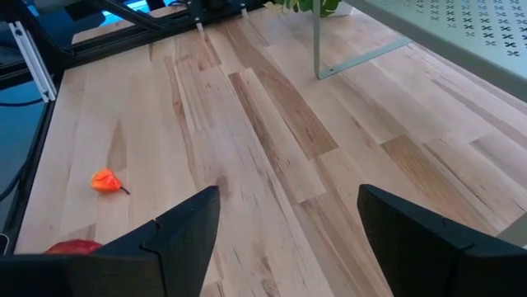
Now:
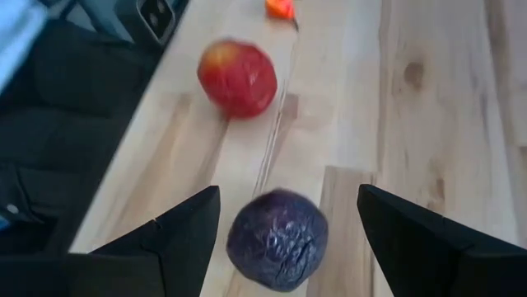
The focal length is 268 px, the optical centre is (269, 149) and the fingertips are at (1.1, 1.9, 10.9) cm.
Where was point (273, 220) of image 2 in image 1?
out of view
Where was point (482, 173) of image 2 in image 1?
[287, 236]
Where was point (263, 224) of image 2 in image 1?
out of view
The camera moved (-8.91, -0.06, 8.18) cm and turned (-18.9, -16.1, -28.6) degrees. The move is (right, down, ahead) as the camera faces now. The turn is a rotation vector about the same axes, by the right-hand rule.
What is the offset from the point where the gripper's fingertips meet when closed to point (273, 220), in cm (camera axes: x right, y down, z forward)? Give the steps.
Same point in image 1: out of view, so can't triangulate
Estimated depth ≈ 15.1 cm
Right of the camera = (x - centre x) · depth / focal length = (273 - 269) · 15.1 / 268 = 0.2 cm
Down from the camera = (y - centre y) · depth / focal length = (220 - 149) · 15.1 / 268 = 4.0 cm
From the fingertips = (right, down, depth) - fingertips = (0.2, 4.0, 15.1) - (1.1, 1.9, 10.9) = (-0.9, 2.1, 4.2) cm
Between the fingers? no
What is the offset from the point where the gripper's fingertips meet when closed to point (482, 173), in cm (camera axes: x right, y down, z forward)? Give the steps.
Same point in image 1: (287, 236)
Lens distortion: small
With the camera's turn undone = (287, 236) rotated by (18.9, 16.1, 28.6) degrees = (338, 166)
Parallax in x = 338 - 482 = -144 px
Pixels from centre = 338 - 269 = 69 px
Depth = (focal length · move right - pixels from centre · move ahead) / parallax = (268 · (-8.91) - 69 · 8.18) / (-144) = (-2387.88 - 564.42) / (-144) = -2952.3 / (-144) = 20.5 cm
Right of the camera ≈ 16.5 cm
Down from the camera ≈ 1.9 cm
From the fingertips = (right, down, depth) - fingertips = (16.5, 1.9, 20.5) - (1.1, 1.9, 10.9) = (15.4, 0.0, 9.6) cm
Between the fingers? no
